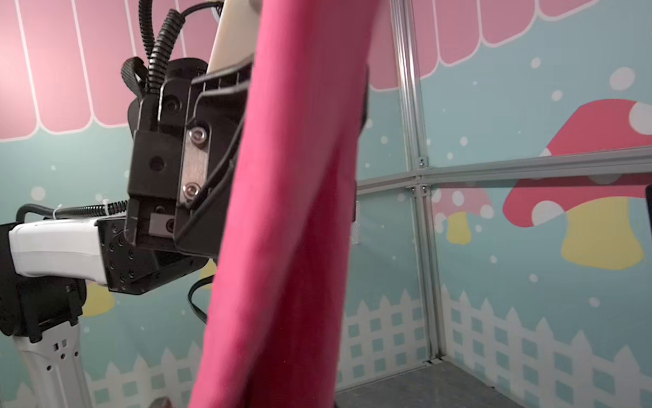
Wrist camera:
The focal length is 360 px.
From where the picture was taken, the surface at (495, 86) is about 77 centimetres away.
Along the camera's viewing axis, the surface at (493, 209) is 81 centimetres out.
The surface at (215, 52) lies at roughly 16 centimetres from the camera.
